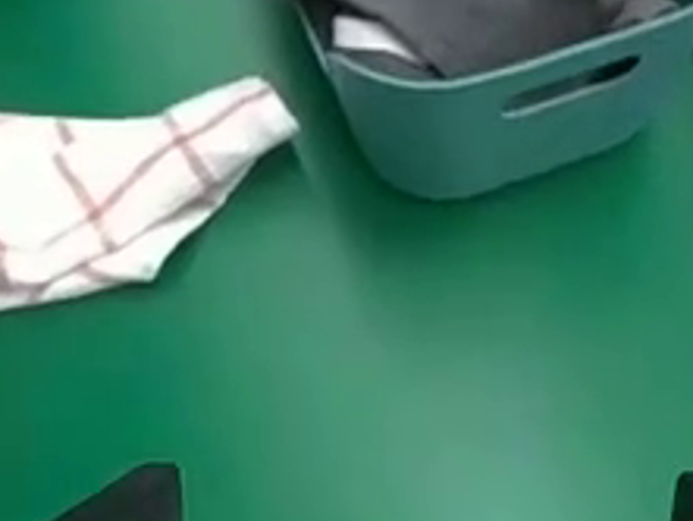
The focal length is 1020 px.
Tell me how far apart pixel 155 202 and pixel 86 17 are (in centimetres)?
15.2

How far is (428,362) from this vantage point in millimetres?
474

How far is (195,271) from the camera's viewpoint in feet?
1.66

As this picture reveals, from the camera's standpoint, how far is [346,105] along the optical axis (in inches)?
18.37

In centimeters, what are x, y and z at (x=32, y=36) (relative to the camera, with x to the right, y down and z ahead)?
(-18.0, -12.7, 59.1)

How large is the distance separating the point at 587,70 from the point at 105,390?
26.2 cm

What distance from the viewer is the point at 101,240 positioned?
504mm

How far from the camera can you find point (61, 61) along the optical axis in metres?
0.58

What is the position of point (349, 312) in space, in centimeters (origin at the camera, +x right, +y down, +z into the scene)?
(0.1, 2.6, 48.9)

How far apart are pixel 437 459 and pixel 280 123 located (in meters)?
0.18

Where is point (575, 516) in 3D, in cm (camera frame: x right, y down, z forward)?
(9.8, 11.1, 43.3)

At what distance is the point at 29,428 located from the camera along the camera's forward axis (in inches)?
18.58

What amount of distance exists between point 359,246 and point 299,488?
0.13 m

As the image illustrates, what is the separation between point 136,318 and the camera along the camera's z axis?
0.50 metres

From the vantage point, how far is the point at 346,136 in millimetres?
539

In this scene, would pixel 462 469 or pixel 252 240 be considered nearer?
pixel 462 469

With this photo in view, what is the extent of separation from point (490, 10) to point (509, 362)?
166 millimetres

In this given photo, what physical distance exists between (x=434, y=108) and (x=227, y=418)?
16.9 cm

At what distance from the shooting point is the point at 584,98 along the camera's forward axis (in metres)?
0.45
